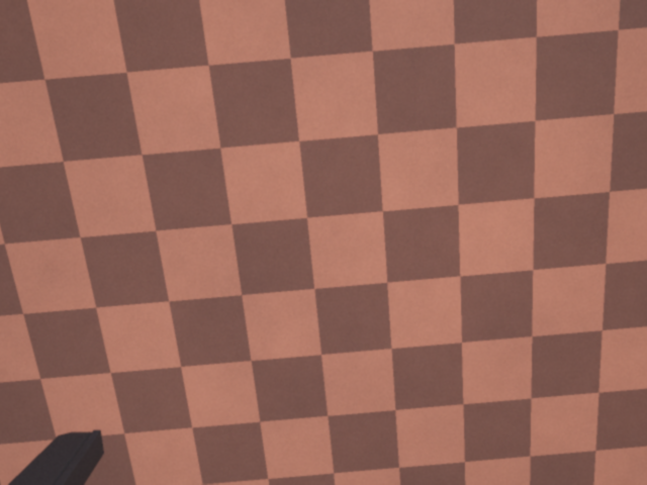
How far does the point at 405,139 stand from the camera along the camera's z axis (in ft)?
0.45

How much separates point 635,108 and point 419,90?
0.182 ft

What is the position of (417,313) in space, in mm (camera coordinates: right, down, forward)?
(26, 20, 149)

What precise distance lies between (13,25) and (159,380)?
0.323ft

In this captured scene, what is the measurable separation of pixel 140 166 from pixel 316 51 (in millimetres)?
53

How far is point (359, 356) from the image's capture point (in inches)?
6.02

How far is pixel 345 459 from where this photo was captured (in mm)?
162

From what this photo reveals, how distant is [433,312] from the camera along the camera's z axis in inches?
5.87

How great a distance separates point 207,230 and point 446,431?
0.09 metres

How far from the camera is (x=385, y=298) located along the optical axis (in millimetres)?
148

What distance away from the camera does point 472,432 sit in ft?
0.52

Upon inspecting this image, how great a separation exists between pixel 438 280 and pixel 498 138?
41 millimetres

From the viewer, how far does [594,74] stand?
13.1cm

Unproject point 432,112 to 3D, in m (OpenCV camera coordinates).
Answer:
(0.027, -0.033, 0.134)

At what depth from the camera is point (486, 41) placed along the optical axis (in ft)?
0.43

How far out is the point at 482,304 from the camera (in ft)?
0.49

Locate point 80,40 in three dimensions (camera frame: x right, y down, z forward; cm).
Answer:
(-5.8, -4.8, 13.1)
